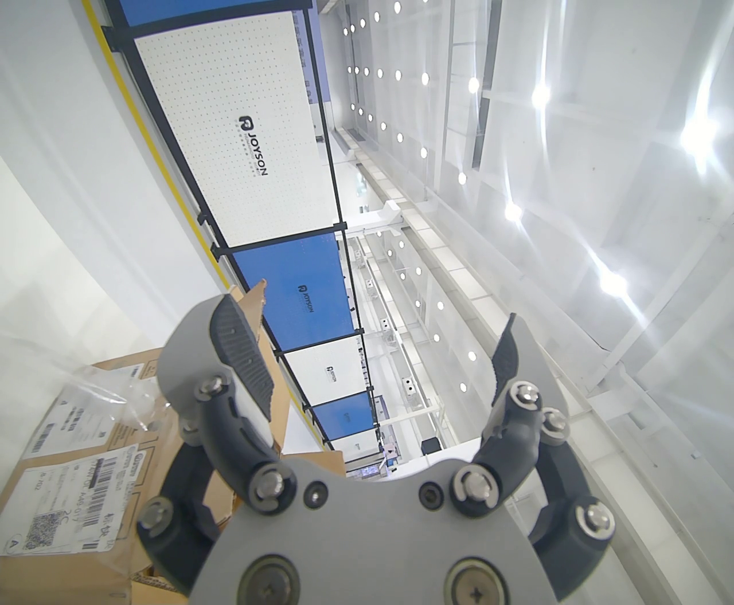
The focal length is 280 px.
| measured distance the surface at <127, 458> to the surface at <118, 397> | 0.074 metres |
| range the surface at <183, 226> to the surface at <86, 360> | 2.024 metres |
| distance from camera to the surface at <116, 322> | 0.386 metres |
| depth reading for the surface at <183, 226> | 1.942 metres |
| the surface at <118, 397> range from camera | 0.247 metres |
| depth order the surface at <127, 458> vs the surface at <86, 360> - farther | The surface at <86, 360> |
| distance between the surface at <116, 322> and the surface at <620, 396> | 7.254 metres |
